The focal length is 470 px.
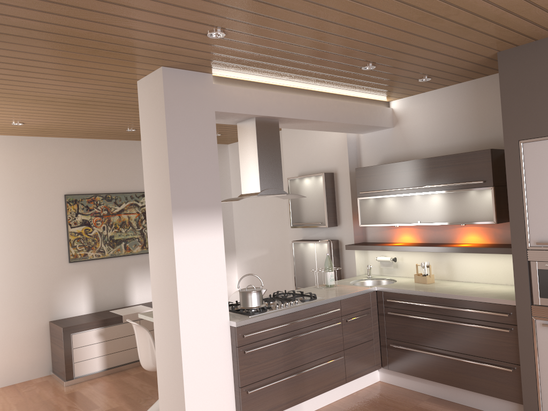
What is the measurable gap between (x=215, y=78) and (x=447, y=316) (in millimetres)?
2626

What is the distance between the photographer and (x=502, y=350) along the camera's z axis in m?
3.53

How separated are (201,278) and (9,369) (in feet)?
10.5

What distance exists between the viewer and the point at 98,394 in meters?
4.64

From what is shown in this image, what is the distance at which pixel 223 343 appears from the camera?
3.40 meters

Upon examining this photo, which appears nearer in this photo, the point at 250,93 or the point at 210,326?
the point at 210,326

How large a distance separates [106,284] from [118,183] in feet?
4.11

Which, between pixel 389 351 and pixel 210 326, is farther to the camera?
pixel 389 351

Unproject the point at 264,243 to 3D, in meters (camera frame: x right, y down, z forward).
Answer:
(-0.13, 0.52, 6.53)

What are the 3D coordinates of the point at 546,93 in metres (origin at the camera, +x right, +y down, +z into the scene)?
(1.82, -0.75, 3.17)

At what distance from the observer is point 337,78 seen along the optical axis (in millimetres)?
3823

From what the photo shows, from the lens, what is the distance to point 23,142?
5.30 metres

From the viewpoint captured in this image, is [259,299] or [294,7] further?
[259,299]

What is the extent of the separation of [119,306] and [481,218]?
4.31 meters

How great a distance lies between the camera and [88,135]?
5519mm

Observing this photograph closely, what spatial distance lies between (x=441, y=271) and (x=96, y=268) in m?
3.94

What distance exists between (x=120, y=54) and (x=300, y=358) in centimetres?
257

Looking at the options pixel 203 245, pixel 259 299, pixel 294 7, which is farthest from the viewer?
pixel 259 299

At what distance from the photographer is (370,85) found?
413cm

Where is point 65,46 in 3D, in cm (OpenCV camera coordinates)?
(-119, -91, 272)

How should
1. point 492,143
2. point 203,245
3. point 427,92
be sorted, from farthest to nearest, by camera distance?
1. point 427,92
2. point 492,143
3. point 203,245

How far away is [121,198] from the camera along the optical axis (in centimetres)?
598

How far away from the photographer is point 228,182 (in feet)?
23.1
